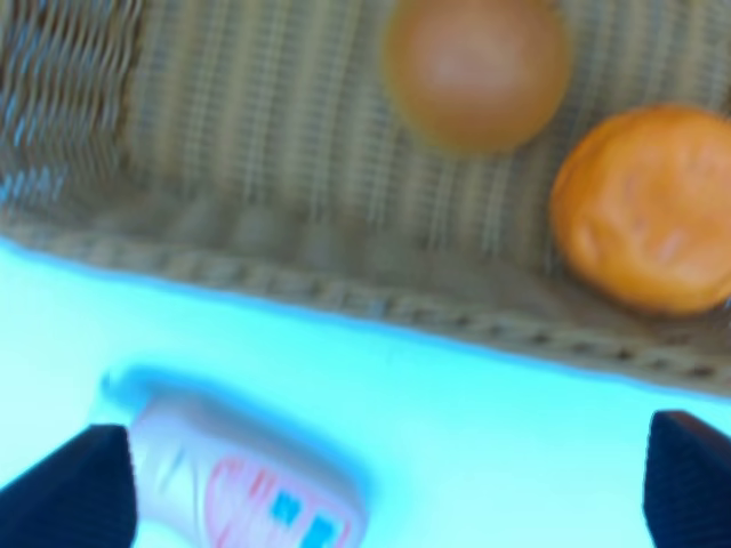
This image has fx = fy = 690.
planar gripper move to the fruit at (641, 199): right: 9 centimetres / up: 1 centimetre
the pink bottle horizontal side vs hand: left
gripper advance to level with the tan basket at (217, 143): 19 centimetres
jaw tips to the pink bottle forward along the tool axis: 11 centimetres
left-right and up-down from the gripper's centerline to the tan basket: left: 6 centimetres / up: 2 centimetres
